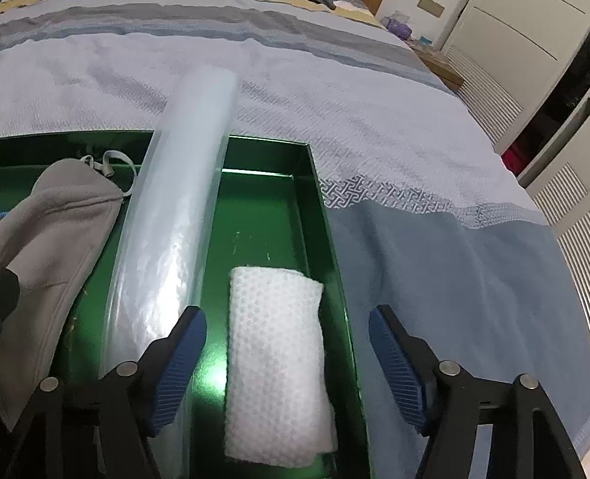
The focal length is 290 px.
Question: Distance from the folded white cloth at [278, 365] to the shallow green tray at [313, 235] (millimeters)? Return JSON.
Answer: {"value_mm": 90}

Question: What's the camera's distance to the folded white cloth at [278, 365] (millimeters)? Return JSON.
Answer: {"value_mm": 142}

Question: Which is farther out, the striped grey-and-blue bedspread at [426, 154] or the shallow green tray at [313, 235]? Return JSON.
Answer: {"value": "striped grey-and-blue bedspread"}

Question: distance camera the spot at [432, 14]
Measure in millimeters. Return JSON.
Answer: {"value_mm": 1162}

Question: Of the spot at [162, 28] and the spot at [72, 397], which is a longer way from the camera? Return JSON.
Answer: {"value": "spot at [162, 28]"}

Question: I'd like the distance from the camera to the spot at [499, 190]. Measure in millimeters. Return JSON.
Answer: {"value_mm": 369}

